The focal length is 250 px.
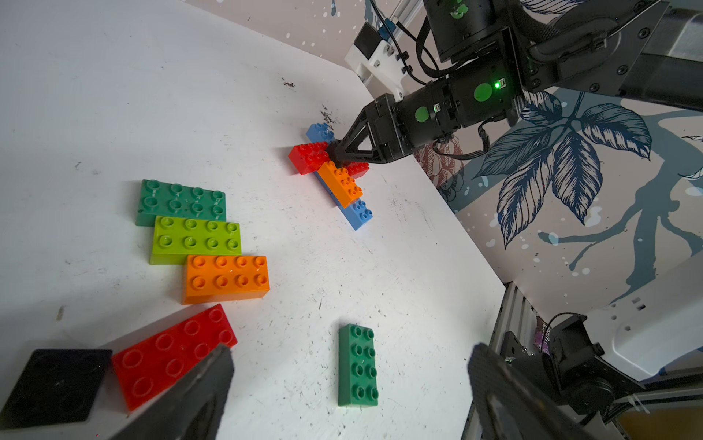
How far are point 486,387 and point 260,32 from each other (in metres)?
0.672

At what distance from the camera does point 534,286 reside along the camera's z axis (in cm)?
62.9

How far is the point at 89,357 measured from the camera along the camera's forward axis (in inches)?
5.38

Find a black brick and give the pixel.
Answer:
(55, 385)

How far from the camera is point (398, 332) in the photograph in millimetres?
316

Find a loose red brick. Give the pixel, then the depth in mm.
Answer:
[173, 355], 159 mm

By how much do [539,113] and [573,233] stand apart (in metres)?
0.262

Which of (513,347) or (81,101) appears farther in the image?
(513,347)

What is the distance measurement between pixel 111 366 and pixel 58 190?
0.421 ft

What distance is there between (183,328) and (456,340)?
0.364 meters

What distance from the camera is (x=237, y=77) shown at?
15.13 inches

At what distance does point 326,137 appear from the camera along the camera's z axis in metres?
0.379

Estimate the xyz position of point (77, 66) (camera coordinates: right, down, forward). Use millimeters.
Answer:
(-264, -135, 238)

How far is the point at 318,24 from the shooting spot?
602 mm

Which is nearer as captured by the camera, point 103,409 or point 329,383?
point 103,409

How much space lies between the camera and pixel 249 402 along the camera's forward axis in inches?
7.33

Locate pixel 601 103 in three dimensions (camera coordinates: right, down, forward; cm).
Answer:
(49.1, -20.3, 48.0)

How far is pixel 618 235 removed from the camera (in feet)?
1.671
